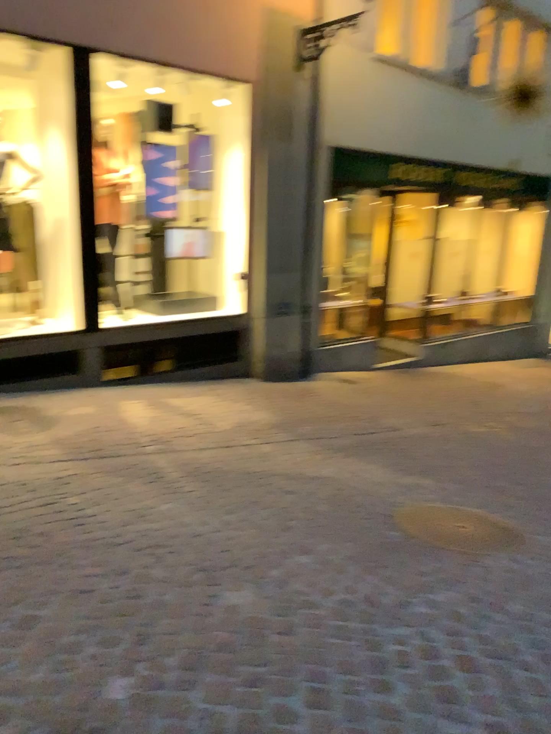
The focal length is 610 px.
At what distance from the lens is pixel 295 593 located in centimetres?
242

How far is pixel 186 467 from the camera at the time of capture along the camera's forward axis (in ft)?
12.7

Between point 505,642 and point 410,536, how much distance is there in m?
0.92

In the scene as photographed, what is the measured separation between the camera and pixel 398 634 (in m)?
2.20

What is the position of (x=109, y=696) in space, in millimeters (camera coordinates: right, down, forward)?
(-475, 972, 1749)

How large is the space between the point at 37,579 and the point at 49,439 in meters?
1.91

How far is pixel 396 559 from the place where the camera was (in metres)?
2.83

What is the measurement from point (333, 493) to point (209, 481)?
2.45 ft

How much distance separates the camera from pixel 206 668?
192 centimetres

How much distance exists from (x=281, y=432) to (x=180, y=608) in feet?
8.95

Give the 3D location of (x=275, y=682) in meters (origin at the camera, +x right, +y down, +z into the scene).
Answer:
(0.00, 1.00, 1.88)

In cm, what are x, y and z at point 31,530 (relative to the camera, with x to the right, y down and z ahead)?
(-110, 78, 276)

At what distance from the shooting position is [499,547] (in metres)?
3.07

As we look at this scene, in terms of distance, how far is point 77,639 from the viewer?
201 cm

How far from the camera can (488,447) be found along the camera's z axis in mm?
4938

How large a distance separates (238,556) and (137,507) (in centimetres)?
72

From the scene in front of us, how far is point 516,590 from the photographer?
8.56ft
